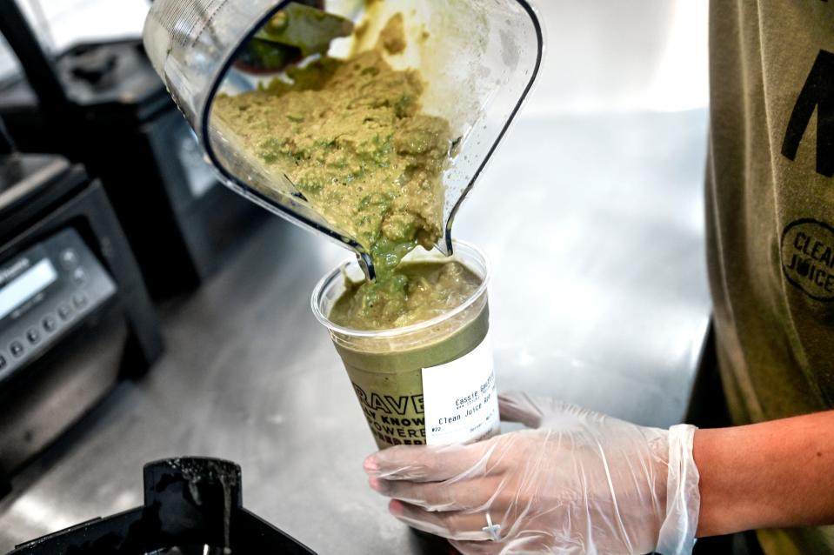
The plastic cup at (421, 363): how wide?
About 0.085 metres.
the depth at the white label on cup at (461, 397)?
About 0.565 metres.
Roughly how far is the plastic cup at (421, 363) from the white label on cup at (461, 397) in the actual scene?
About 0.034 metres.
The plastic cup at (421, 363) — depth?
About 0.549 metres.
